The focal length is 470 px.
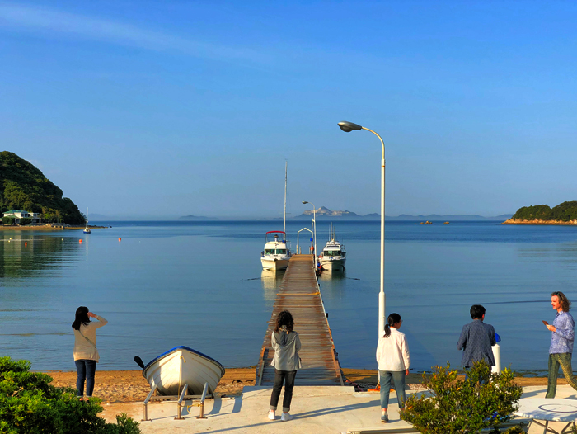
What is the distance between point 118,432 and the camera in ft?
17.4

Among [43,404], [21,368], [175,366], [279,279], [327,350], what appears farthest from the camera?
[279,279]

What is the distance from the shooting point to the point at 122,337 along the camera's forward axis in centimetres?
2186

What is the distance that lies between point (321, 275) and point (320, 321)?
30.4m

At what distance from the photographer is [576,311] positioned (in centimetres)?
2764

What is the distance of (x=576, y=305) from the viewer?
29.5 m

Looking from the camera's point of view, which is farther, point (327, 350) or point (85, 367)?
point (327, 350)

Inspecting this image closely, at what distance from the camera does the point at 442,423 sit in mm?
5785

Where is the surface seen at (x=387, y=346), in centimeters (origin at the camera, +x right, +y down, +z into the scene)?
(165, 216, 785)

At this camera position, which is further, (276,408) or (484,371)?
(276,408)

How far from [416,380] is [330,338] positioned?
3137mm

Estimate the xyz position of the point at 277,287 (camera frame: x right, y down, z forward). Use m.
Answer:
(-0.94, 5.95, 39.91)

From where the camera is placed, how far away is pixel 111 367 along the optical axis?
1711cm

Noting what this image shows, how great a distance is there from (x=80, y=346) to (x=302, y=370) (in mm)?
6381

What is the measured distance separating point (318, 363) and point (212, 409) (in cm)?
569

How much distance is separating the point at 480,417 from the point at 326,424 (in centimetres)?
287

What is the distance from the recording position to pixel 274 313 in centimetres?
1994

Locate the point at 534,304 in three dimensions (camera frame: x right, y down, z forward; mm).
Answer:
(15964, 5642, 30672)

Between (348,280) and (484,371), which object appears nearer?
(484,371)

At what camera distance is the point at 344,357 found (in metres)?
18.3

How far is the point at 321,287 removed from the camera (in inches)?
1640

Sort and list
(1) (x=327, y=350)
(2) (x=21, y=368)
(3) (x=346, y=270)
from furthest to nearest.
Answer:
(3) (x=346, y=270) > (1) (x=327, y=350) > (2) (x=21, y=368)

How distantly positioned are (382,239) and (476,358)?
12.6 ft
